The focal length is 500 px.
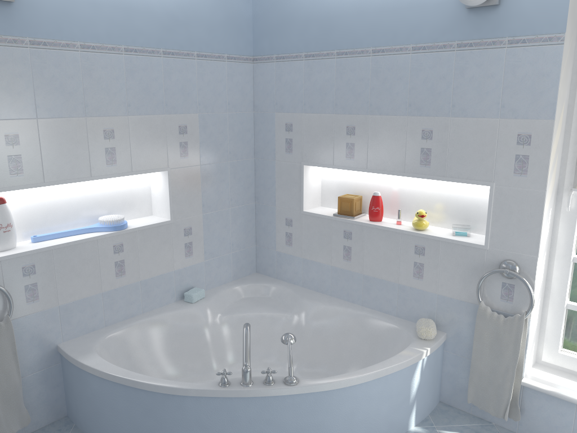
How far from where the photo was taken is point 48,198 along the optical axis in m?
2.78

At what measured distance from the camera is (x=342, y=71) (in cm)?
304

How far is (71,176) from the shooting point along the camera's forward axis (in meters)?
2.66

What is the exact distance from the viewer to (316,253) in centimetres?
343

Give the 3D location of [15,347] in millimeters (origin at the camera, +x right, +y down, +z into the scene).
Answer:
(-1372, 658, 2511)

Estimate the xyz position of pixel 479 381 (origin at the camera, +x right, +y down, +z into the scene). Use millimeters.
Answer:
(1046, 901, 2732)

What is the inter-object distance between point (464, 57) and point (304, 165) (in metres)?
1.23

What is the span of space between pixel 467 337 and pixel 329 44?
6.27 feet

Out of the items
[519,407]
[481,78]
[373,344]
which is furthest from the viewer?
[373,344]

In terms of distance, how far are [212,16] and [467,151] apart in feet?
5.90

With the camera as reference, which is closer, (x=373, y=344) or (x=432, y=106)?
(x=432, y=106)

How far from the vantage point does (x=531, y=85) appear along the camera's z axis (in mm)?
2361

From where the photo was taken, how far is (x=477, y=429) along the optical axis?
2.74m

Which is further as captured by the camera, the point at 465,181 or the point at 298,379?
the point at 465,181

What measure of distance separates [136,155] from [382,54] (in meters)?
1.54

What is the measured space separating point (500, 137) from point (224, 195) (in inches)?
72.1

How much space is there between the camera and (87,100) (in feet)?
8.73

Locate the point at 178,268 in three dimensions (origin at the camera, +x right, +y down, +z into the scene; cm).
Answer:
(-72, 34, 330)

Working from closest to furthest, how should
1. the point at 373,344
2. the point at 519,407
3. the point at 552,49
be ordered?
the point at 552,49
the point at 519,407
the point at 373,344

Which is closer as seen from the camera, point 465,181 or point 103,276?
point 465,181

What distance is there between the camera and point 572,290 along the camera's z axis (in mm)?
2587

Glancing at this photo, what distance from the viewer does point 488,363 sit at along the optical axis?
2676 mm

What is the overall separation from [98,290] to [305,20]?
6.80ft
